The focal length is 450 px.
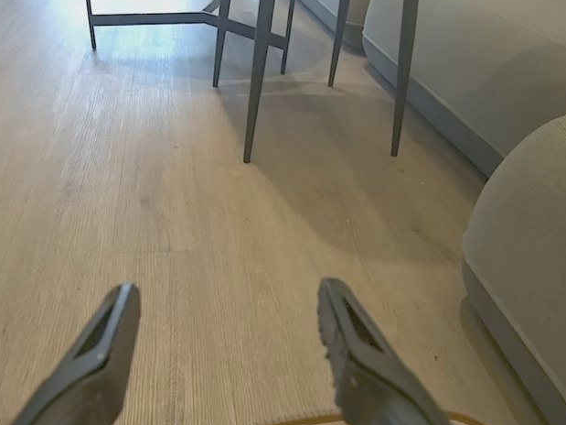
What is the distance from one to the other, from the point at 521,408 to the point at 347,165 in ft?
2.152

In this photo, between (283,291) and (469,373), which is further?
(283,291)

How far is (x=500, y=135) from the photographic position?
1.014 m

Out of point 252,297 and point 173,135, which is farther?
point 173,135

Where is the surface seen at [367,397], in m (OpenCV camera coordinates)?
(0.015, 0.033, 0.079)

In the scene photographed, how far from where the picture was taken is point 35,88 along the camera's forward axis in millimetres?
1328

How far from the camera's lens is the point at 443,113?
1222mm

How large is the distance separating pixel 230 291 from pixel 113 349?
26.46 inches

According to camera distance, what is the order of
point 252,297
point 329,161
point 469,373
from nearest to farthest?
point 469,373
point 252,297
point 329,161

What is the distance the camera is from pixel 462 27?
1.146 metres

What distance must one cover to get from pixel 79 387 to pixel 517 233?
61.8 centimetres

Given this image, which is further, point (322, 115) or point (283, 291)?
point (322, 115)

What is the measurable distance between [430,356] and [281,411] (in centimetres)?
25.1

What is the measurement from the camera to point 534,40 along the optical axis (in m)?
0.952

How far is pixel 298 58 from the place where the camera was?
5.637ft

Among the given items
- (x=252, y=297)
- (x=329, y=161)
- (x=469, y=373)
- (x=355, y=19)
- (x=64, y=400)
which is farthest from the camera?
(x=355, y=19)

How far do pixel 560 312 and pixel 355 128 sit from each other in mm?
846

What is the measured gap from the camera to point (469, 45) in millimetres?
1123

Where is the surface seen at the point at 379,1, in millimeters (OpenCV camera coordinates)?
(326, -720, 1589)

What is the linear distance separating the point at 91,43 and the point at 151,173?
94.1 centimetres

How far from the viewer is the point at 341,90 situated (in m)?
1.518

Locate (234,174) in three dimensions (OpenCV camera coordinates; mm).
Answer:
(-115, -90, 1044)

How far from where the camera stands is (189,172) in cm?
103.2
